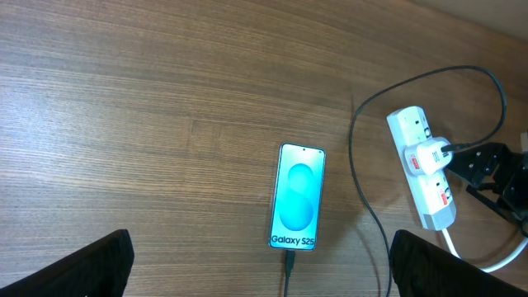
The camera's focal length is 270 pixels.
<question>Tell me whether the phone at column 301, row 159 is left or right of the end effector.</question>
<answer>Right, that's it.</answer>
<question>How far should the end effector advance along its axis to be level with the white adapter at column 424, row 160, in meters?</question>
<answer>Something like 0.283 meters.</answer>
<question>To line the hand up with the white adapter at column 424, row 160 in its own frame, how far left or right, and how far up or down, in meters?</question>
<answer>It's 0.241 meters to the right and 0.120 meters down in the gripper's frame.</answer>
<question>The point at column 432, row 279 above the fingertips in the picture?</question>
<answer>No.</answer>
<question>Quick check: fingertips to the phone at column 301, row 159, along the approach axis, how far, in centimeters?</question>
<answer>About 27.1 centimeters.</answer>
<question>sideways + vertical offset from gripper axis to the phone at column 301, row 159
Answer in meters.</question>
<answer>The alignment correction needed for the phone at column 301, row 159 in the end effector's frame is 0.053 meters to the right and 0.112 meters down.</answer>
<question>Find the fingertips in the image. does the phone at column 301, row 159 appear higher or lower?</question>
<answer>The phone at column 301, row 159 is higher in the image.</answer>
